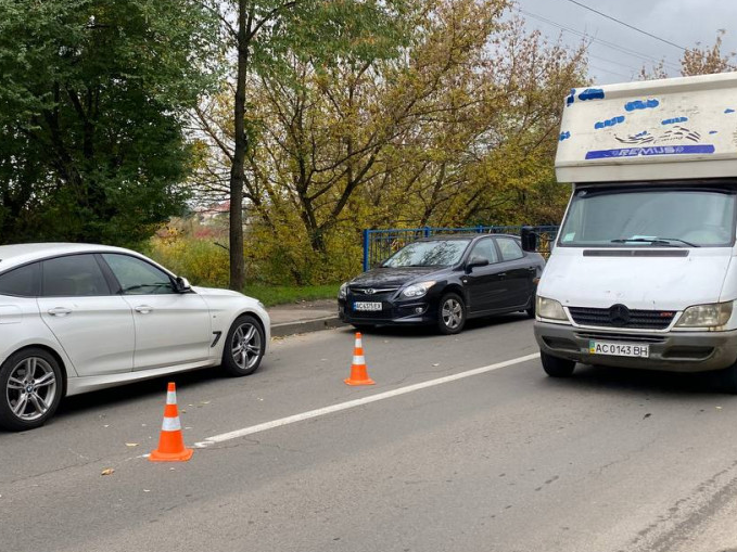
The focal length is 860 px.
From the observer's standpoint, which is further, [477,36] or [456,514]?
[477,36]

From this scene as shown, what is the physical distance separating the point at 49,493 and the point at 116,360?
2518mm

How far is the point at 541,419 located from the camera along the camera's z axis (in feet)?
24.8

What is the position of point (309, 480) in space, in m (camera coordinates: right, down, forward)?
(-0.38, 1.33, 5.63)

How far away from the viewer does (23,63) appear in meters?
11.6

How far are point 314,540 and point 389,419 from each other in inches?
113

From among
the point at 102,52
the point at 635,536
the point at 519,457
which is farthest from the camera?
the point at 102,52

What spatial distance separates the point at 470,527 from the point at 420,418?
2637 millimetres

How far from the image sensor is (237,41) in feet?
51.7

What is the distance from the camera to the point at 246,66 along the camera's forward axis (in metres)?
16.0

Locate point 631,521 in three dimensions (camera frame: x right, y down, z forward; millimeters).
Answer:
(1459, 1370, 5053)

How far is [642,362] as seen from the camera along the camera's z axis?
26.9 ft

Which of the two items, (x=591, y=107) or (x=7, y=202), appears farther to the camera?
(x=7, y=202)

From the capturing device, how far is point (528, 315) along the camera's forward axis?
1531 centimetres

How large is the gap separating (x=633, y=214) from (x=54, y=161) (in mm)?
9345

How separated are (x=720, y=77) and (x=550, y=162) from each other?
16564mm

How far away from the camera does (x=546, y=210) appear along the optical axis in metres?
27.1

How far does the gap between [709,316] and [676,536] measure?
3.59 meters

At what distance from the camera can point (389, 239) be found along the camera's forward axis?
65.4ft

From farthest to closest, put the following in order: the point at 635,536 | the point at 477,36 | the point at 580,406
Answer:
1. the point at 477,36
2. the point at 580,406
3. the point at 635,536

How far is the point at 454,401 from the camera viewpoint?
8178 mm

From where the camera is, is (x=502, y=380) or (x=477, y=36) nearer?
(x=502, y=380)

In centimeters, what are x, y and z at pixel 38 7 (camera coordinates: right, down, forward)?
(-457, -373, 1151)
